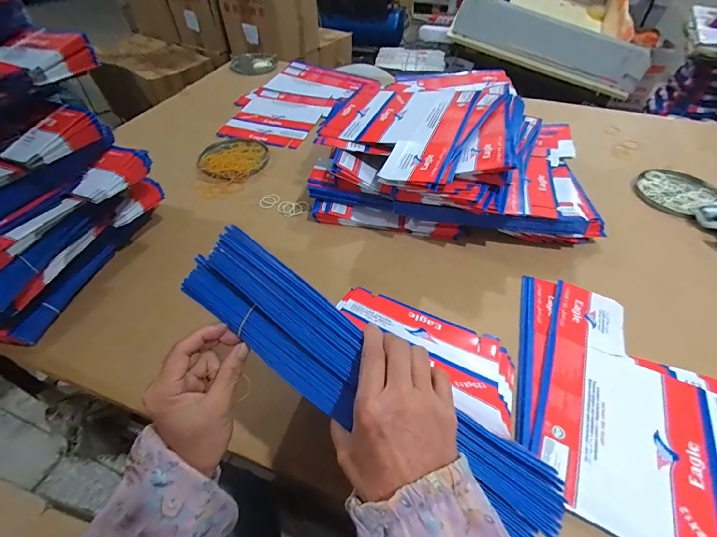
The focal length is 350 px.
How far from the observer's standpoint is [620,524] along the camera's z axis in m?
0.382

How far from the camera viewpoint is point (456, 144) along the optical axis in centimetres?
63.7

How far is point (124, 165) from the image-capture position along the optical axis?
0.560 m

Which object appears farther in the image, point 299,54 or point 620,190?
point 299,54

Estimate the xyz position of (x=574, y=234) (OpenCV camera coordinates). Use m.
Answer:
(0.396, -0.063, 0.647)

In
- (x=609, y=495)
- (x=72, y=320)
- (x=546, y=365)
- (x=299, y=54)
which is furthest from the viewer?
(x=299, y=54)

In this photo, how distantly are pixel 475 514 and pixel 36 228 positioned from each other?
0.582 m

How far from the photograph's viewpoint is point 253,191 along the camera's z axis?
77.8cm

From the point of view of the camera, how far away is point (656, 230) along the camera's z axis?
70.6cm

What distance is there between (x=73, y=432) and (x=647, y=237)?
1343mm

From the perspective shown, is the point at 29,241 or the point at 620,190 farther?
the point at 620,190

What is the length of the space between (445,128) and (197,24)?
1.752 meters

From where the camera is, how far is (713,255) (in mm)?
660

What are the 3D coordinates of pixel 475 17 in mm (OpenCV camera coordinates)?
(616, -1319, 1852)

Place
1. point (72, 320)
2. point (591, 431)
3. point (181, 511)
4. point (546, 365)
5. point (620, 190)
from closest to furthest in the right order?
point (181, 511) → point (591, 431) → point (546, 365) → point (72, 320) → point (620, 190)

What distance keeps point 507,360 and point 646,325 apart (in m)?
0.264

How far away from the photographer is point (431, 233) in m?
0.696

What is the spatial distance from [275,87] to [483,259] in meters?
0.848

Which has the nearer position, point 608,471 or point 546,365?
point 608,471

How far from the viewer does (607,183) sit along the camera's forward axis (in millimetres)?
793

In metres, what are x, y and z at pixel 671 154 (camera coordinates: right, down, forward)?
(0.781, -0.285, 0.880)

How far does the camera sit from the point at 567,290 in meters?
0.590

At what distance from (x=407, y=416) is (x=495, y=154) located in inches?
19.55
